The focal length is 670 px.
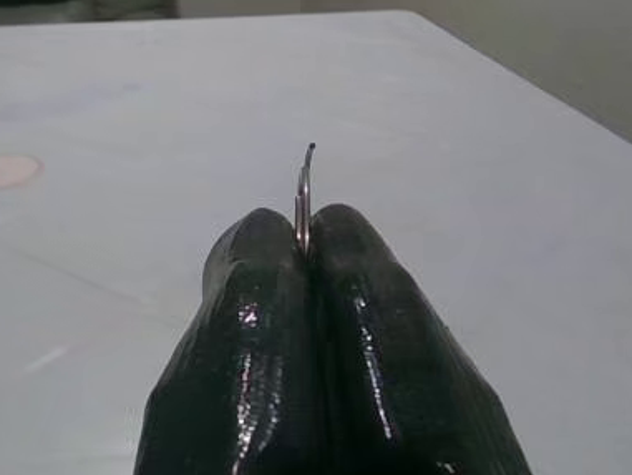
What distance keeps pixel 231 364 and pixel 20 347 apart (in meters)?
0.22

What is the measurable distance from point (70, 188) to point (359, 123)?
0.20 m

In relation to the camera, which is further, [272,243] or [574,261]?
[574,261]

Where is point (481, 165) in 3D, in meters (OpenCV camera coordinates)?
(0.097, -0.044, 0.414)

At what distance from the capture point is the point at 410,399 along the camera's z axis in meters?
0.07

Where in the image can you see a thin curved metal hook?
(304,188)

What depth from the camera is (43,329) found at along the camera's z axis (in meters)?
0.26

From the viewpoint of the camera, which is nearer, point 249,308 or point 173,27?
point 249,308

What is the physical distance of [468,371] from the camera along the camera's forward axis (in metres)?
0.07

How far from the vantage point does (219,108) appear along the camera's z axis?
489 mm

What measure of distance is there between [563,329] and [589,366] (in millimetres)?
21

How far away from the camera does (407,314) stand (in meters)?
0.07

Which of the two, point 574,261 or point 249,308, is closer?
point 249,308

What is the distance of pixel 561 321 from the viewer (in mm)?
286

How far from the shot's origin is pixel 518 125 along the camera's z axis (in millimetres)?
474

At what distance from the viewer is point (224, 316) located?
0.07 meters

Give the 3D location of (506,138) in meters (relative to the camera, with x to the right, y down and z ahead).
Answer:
(0.122, -0.065, 0.452)

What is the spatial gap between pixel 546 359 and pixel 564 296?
0.04 m
